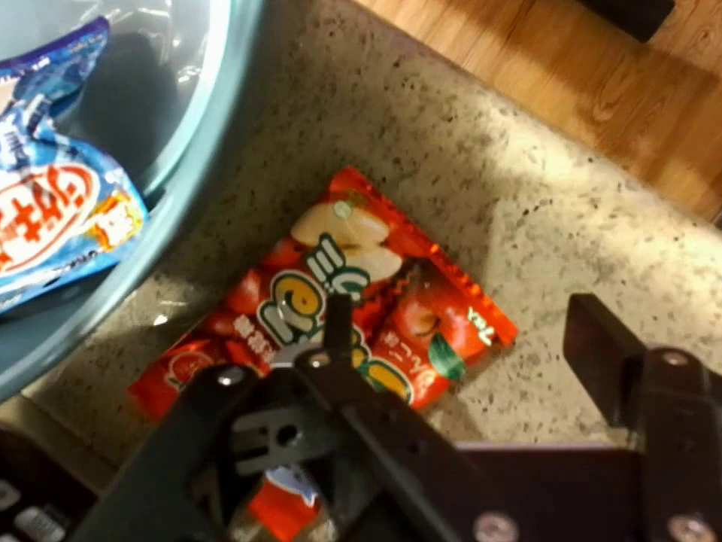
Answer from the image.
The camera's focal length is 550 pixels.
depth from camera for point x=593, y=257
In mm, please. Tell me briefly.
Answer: The range from the camera to point x=593, y=257 is 226 mm.
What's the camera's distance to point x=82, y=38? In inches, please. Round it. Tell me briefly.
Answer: The range from the camera to point x=82, y=38 is 8 in.
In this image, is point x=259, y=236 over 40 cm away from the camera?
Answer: no
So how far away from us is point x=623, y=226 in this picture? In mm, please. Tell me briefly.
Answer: From the viewpoint of this photo, point x=623, y=226 is 223 mm away.
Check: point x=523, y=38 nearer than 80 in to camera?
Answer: yes
